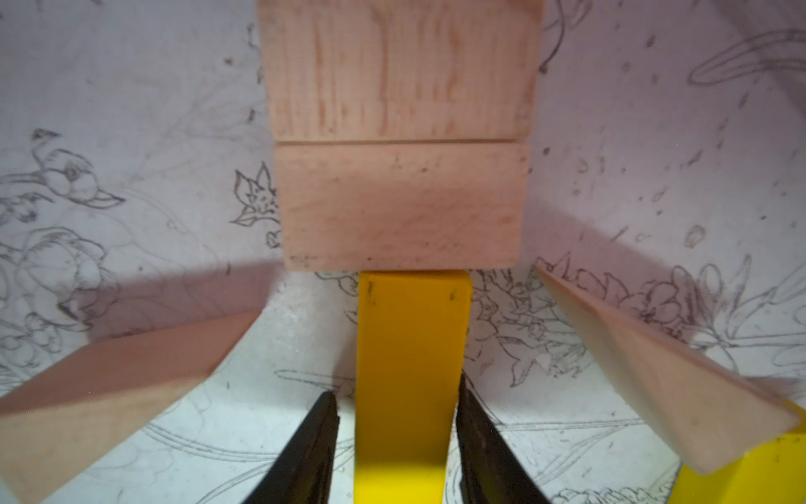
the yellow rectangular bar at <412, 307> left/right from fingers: right by 0.4 cm
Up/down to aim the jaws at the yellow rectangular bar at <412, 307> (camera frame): up
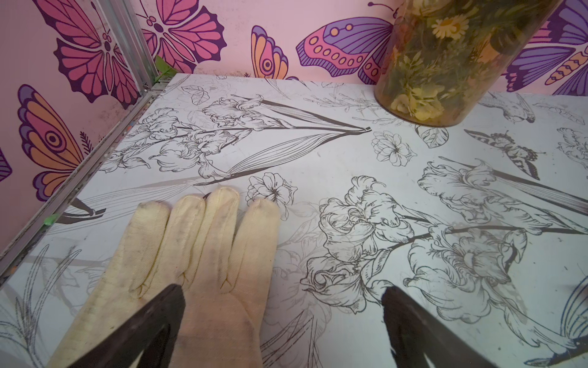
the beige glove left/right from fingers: left by 8.2 cm
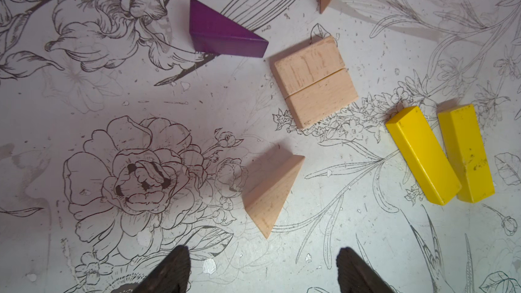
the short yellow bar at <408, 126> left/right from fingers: right by 13.5 cm
